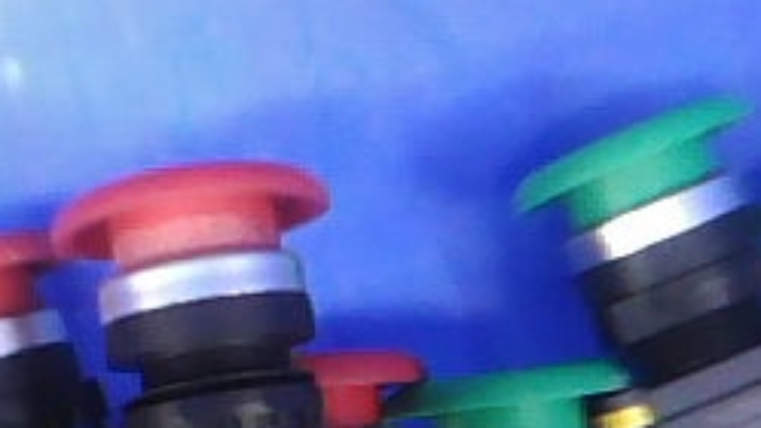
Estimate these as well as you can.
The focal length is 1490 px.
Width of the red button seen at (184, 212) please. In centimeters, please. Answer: 1.2 cm or so.
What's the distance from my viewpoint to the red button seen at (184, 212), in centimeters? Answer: I'd estimate 19.9 cm.
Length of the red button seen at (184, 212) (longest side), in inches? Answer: Best guess, 1.5 in.
